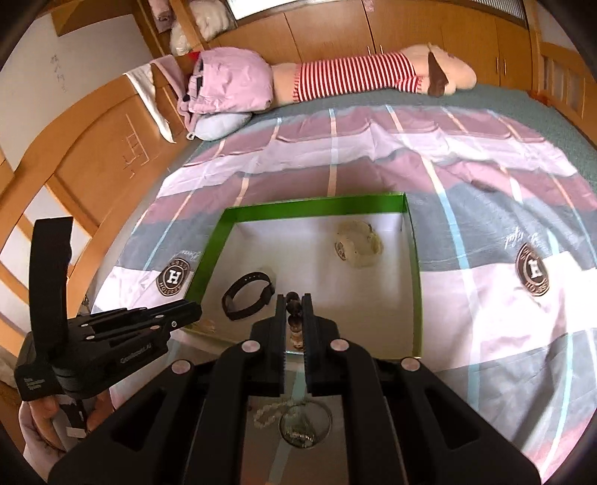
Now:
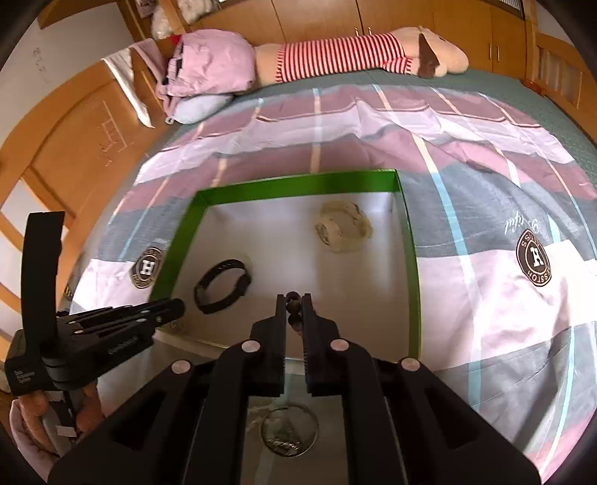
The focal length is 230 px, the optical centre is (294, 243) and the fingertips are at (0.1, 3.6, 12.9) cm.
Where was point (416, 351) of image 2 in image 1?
[417, 353]
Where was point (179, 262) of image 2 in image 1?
[208, 273]
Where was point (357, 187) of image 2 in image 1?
[370, 209]
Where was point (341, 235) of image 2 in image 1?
[356, 252]
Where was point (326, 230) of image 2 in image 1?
[343, 247]
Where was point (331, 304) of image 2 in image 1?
[346, 313]
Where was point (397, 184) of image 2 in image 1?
[406, 206]
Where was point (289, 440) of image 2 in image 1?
[305, 433]
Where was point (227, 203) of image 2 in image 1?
[252, 221]
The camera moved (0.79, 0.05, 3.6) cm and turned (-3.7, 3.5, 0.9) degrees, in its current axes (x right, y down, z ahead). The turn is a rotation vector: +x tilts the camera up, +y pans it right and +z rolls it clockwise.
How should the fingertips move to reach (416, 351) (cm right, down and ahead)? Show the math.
Same point in image 1: (417, 353)
Lens distortion: too large to triangulate
Depth by eye ~ 13.6 cm
Right of the camera ~ 8.7 cm
Down from the camera ~ 7.8 cm
From the fingertips = (right, down, depth) - fingertips = (8.7, 7.8, 13.6) - (0.1, 3.6, 12.9) = (8.6, 4.2, 0.7) cm
Would the fingertips close on that exact spot? no
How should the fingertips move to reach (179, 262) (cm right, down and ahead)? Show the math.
Same point in image 1: (208, 273)
Lens distortion: too large to triangulate
Depth by eye ~ 27.6 cm
Right of the camera ~ -15.2 cm
Down from the camera ~ 2.4 cm
From the fingertips = (right, down, depth) - fingertips = (-15.2, 2.4, 27.6) - (0.1, 3.6, 12.9) = (-15.3, -1.2, 14.7) cm
Would the fingertips close on that exact spot? no
